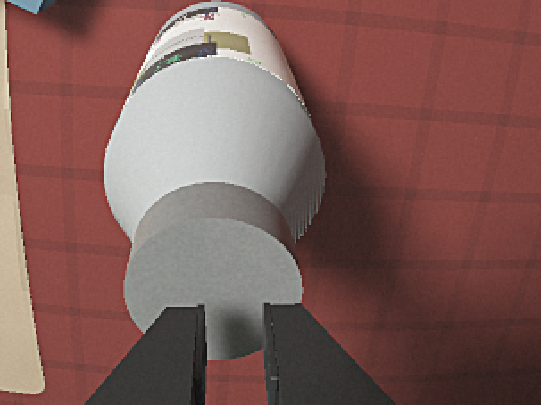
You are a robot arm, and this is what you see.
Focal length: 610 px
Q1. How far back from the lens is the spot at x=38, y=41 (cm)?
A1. 22.0 centimeters

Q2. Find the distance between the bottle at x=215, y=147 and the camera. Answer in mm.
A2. 116 millimeters

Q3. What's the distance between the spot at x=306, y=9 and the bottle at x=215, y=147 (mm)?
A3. 127 millimeters

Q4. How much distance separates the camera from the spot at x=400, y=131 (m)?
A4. 0.250 meters

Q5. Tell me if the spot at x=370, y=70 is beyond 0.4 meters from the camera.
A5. no

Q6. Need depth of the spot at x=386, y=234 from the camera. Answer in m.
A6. 0.273 meters

